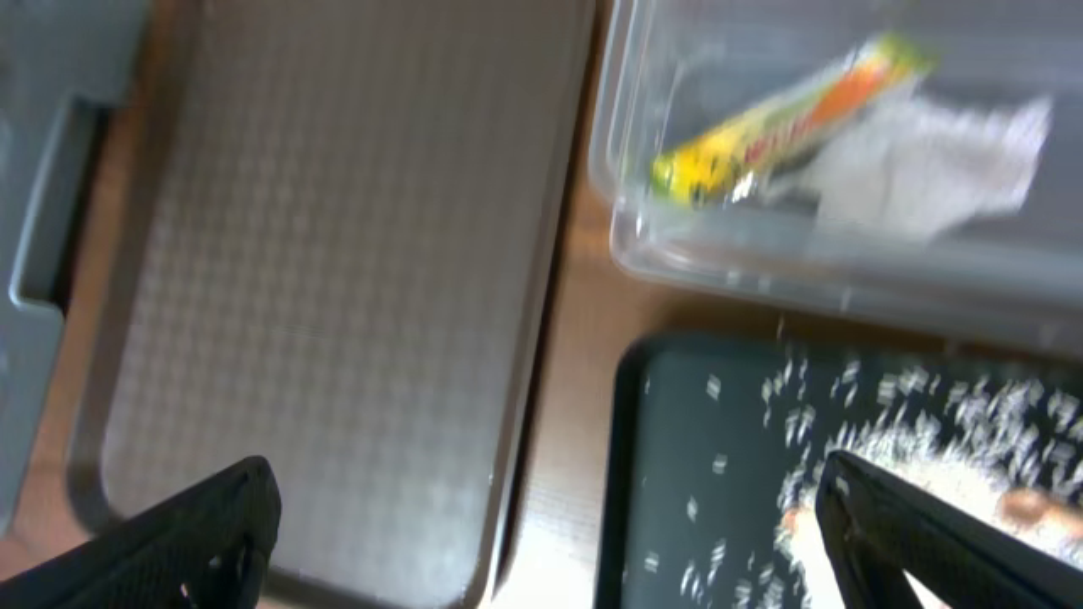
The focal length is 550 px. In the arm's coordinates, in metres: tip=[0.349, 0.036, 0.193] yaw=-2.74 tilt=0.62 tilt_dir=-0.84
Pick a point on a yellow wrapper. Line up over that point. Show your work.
Yellow wrapper: at (698, 171)
Where the gripper would land: (624, 425)
Gap right in the picture ≈ 0.041 m
Gap up in the picture ≈ 0.124 m
Picture right, in the arm's axes = (cos(yaw), sin(yaw)) = (cos(-2.74), sin(-2.74)) = (-0.920, -0.391)
Picture up, in the arm's axes = (-sin(yaw), cos(yaw)) = (0.391, -0.920)
Move = gap right · picture right + gap up · picture up = 0.041 · (-0.920, -0.391) + 0.124 · (0.391, -0.920) = (0.011, -0.130) m
Target = tip + move = (0.349, 0.036) + (0.011, -0.130) = (0.360, -0.094) m
Distance to move = √(0.011² + (-0.130)²) = 0.130 m
Lined up before moving (within 0.02 m)? 0.130 ≥ 0.02, so no
